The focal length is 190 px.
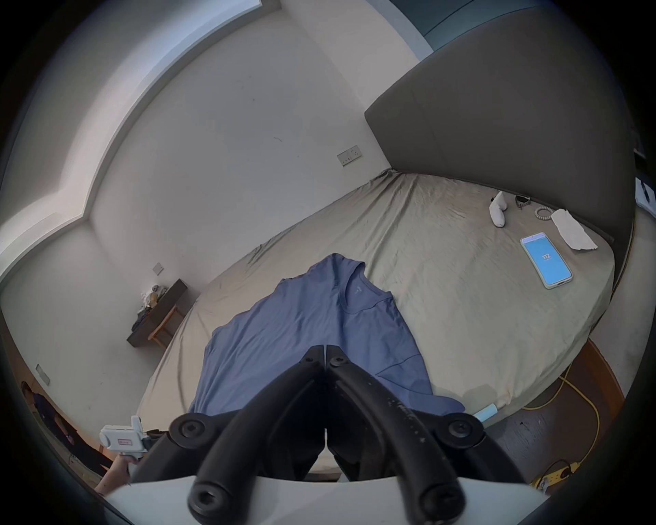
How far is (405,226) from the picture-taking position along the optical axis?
61.3cm

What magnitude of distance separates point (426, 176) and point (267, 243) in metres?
1.223

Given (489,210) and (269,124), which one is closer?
(489,210)

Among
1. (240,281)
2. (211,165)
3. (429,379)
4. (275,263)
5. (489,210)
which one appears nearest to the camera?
(429,379)

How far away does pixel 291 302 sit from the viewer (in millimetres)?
611

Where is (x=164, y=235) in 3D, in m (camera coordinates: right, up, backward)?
(-1.582, 0.264, -1.430)

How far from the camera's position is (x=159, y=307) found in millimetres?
1282

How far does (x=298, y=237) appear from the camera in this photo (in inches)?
46.22

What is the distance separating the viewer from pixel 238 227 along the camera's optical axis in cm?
148.6

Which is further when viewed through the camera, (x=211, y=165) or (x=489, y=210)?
(x=211, y=165)

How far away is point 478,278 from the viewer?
31.2 cm

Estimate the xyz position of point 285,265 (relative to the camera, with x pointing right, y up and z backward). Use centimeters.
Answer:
(-20.6, -1.0, -92.2)

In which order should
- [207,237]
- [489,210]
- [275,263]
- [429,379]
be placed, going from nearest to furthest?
[429,379] < [489,210] < [275,263] < [207,237]

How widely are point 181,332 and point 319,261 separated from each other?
114.1 cm

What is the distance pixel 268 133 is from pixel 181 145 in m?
0.778

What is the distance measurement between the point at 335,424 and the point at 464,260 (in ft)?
1.397

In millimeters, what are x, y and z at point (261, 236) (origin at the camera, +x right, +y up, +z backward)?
(-556, 218, -1542)

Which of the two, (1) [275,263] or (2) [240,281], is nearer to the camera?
(1) [275,263]

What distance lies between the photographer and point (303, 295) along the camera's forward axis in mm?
608

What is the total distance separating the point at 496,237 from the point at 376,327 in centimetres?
36.5

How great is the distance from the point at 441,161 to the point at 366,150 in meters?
0.762

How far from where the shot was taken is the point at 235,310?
0.823 m

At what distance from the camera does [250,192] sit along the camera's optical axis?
1.372 m
